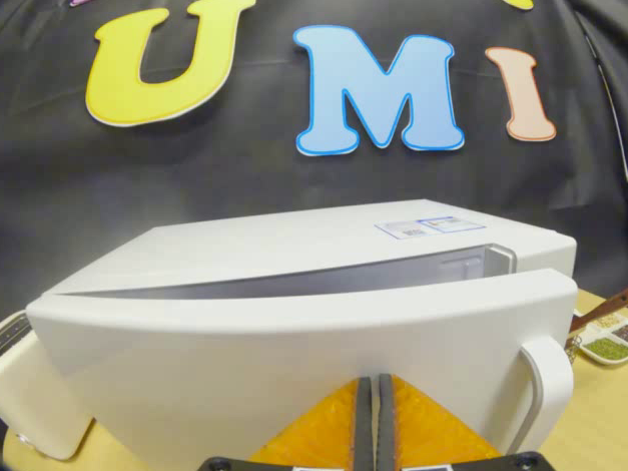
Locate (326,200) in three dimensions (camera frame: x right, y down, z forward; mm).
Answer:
(21, -71, 581)

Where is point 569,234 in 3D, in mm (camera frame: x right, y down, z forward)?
(664, 1, 646)

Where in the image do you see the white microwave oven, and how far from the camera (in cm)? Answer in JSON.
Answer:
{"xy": [323, 254], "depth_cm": 22.6}

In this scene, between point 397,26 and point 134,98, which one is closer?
point 134,98

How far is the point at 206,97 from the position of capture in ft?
1.672

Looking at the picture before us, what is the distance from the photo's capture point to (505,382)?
0.137m

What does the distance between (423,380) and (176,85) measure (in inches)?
24.26

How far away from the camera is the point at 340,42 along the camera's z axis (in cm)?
53.6

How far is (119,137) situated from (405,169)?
1.825 feet

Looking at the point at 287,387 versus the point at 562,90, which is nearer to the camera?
the point at 287,387

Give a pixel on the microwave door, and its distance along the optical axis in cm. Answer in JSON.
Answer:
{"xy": [292, 369], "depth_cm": 13.7}

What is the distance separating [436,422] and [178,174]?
557 mm

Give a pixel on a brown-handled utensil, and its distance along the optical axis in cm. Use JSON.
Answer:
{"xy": [611, 307], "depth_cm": 24.3}

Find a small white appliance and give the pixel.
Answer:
[17, 394]

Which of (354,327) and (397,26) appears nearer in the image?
(354,327)

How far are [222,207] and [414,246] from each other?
16.14 inches

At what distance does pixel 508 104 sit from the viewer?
2.009ft

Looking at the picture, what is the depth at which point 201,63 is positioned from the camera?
0.497 meters

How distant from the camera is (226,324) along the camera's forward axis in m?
0.135

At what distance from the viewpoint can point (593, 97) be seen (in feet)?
2.107

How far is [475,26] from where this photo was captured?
576 mm
